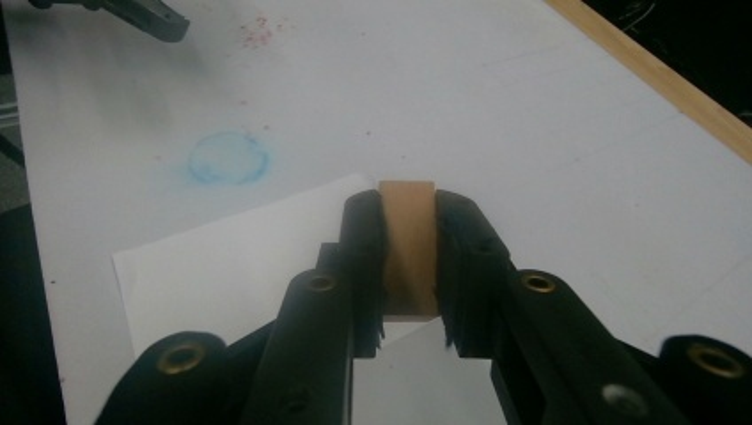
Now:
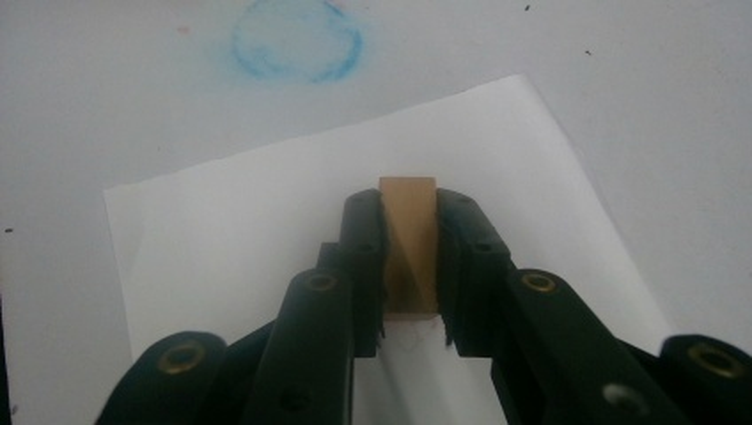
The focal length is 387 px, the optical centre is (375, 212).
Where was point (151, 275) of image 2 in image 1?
[143, 300]
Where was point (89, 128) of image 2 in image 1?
[100, 219]
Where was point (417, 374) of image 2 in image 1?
hidden
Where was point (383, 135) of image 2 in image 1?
[281, 211]
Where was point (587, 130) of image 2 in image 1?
hidden
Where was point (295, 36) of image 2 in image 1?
[227, 157]
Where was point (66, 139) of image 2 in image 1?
[85, 227]
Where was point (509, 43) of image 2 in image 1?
[357, 153]
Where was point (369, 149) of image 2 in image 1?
[273, 220]
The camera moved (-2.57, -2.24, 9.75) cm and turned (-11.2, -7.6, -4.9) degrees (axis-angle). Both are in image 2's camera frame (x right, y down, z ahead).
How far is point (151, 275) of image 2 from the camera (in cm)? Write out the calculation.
Same point in image 1: (143, 300)
Lens distortion: small
Without the rotation = (143, 300) rotated by (11.2, 7.6, 4.9) degrees = (209, 203)
Disparity in y = 203 - 275 = -72 px
Pixels from centre = 203 - 212 = -9 px
Depth = (focal length × move down - pixels from centre × move ahead) / disparity = (387 × (-2.24) - (-9) × 9.75) / (-72) = (-866.88 - (-87.75)) / (-72) = -779.13 / (-72) = 10.8 cm
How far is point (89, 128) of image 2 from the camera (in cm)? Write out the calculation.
Same point in image 1: (100, 219)
Lens distortion: small
Without the rotation = (100, 219) rotated by (11.2, 7.6, 4.9) degrees = (170, 125)
Disparity in x = 170 - 89 = 81 px
Pixels from centre = 170 - 375 = -205 px
Depth = (focal length × move right - pixels from centre × move ahead) / disparity = (387 × (-2.57) - (-205) × 9.75) / 81 = (-994.59 - (-1998.75)) / 81 = 1004.16 / 81 = 12.4 cm
